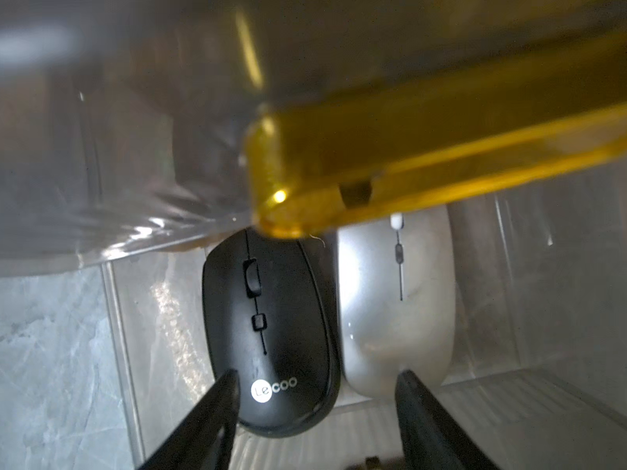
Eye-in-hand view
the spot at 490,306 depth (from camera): 159 millimeters
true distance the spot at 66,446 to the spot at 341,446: 167 millimeters
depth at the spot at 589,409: 153 millimeters
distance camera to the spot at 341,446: 156 millimeters
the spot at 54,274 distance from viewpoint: 169 millimeters
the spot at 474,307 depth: 159 millimeters
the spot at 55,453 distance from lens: 161 millimeters
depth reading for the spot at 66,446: 161 millimeters
